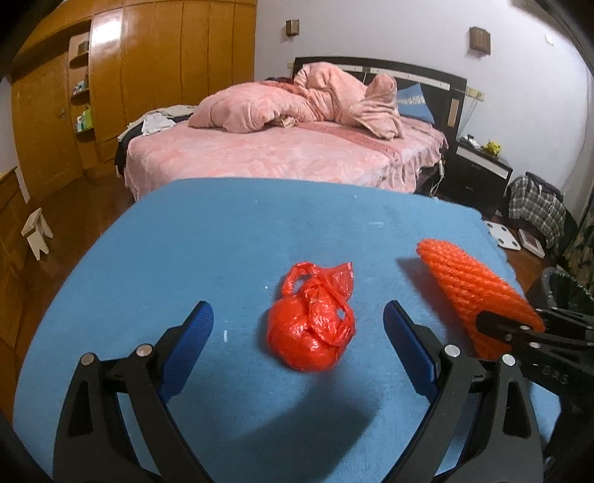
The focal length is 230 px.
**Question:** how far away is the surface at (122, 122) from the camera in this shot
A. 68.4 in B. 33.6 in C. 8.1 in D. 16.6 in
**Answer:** A.

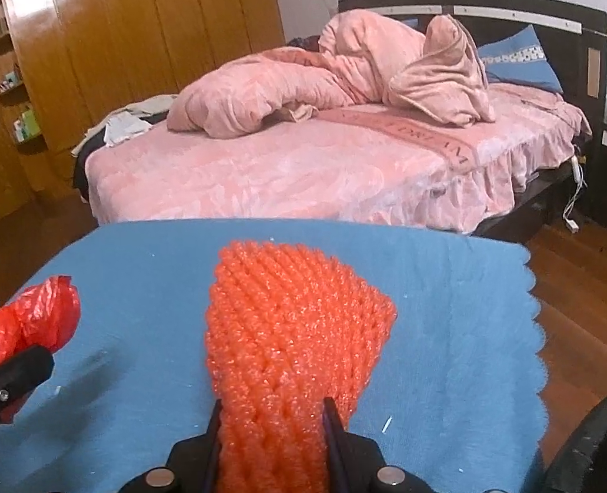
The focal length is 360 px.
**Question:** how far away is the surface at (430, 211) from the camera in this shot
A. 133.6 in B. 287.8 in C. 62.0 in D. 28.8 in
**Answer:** D.

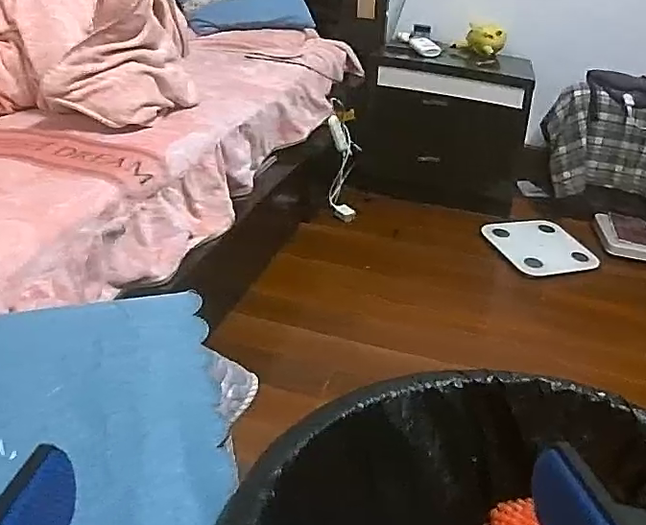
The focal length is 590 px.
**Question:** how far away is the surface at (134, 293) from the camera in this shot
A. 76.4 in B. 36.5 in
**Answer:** B.

